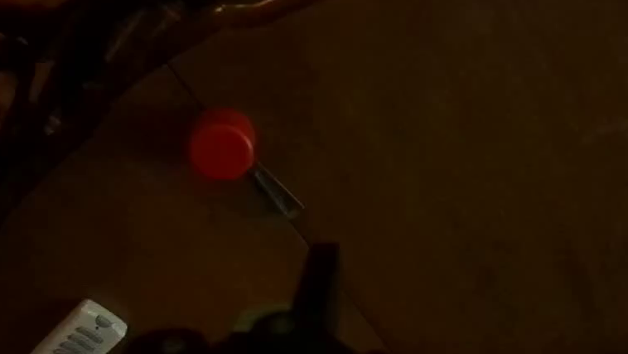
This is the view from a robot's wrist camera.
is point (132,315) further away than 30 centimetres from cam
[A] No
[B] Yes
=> B
